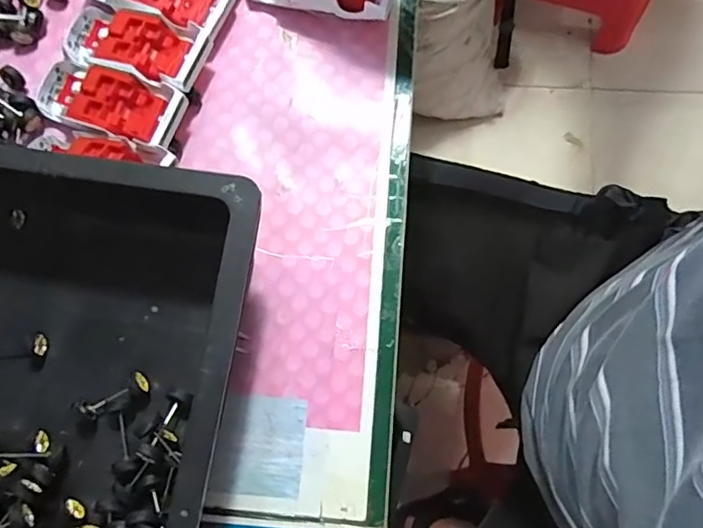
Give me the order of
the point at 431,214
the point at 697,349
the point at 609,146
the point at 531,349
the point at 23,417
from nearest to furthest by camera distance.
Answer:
the point at 697,349 → the point at 23,417 → the point at 531,349 → the point at 431,214 → the point at 609,146

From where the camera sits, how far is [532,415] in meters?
0.456

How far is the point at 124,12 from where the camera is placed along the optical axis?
0.432 metres

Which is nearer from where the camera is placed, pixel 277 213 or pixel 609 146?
pixel 277 213

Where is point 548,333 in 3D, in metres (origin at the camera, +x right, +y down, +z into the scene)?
(0.176, 0.062, 0.463)

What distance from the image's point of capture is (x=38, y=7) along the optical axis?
0.451m

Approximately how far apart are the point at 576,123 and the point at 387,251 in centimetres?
96.0

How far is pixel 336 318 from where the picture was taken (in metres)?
0.398

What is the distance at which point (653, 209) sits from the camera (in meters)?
0.499

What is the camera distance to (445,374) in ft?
3.557

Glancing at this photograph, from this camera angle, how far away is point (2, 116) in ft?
1.403

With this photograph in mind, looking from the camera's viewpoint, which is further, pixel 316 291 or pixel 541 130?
pixel 541 130

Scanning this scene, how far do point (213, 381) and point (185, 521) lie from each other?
7.7 centimetres

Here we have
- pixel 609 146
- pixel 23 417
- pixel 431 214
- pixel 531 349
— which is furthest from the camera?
pixel 609 146

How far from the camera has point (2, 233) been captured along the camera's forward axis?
1.363ft

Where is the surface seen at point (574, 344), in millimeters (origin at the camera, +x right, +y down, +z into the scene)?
(172, 62, 401)

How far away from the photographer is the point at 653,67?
47.27 inches

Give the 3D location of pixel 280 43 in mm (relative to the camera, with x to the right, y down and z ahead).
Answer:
(-62, -191, 455)

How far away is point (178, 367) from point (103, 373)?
5.7cm

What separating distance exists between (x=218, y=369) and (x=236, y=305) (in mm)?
40

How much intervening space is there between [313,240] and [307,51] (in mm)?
169

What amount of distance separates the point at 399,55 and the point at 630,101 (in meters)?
0.968
